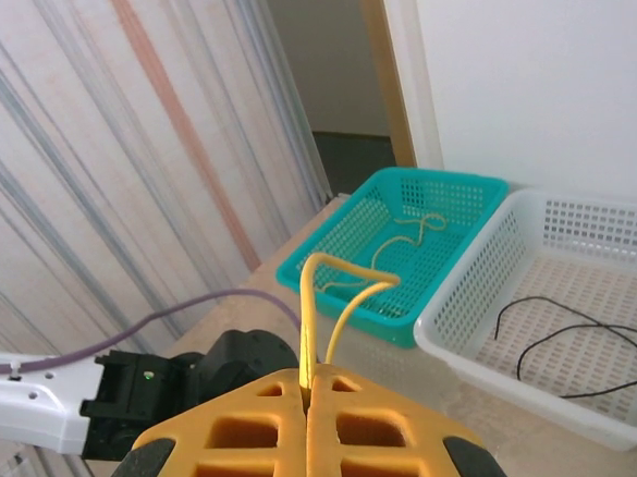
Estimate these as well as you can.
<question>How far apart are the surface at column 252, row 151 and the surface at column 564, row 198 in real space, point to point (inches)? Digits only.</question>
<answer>23.5</answer>
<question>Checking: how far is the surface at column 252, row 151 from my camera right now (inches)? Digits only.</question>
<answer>36.5</answer>
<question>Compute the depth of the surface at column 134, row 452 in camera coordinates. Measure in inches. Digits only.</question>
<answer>2.4</answer>
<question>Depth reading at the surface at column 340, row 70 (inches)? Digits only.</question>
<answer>111.6</answer>
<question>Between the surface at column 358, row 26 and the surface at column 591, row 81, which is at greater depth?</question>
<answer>surface at column 358, row 26</answer>
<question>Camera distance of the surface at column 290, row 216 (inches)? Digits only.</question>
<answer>41.2</answer>
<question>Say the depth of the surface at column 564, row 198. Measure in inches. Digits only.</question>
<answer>25.5</answer>
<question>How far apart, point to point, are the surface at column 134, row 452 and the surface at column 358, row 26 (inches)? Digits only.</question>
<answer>109.5</answer>
